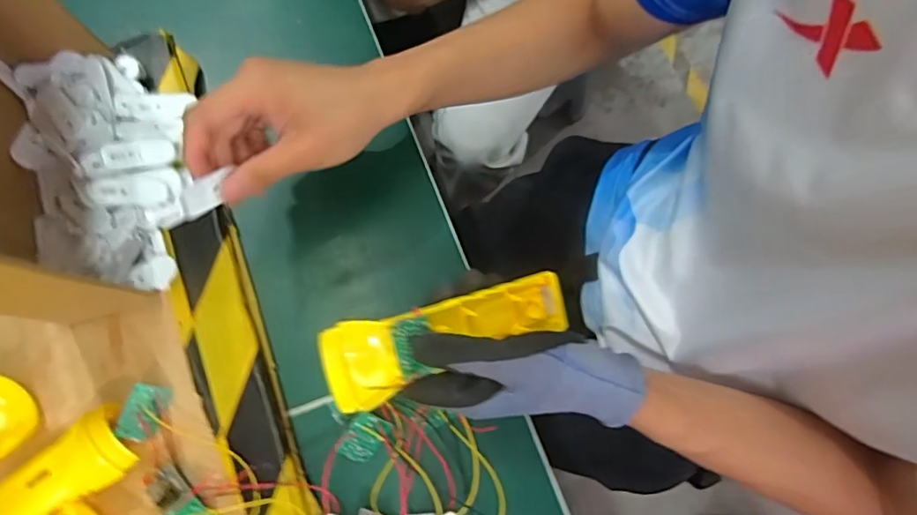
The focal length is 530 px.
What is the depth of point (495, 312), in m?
0.331
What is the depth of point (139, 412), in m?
0.348
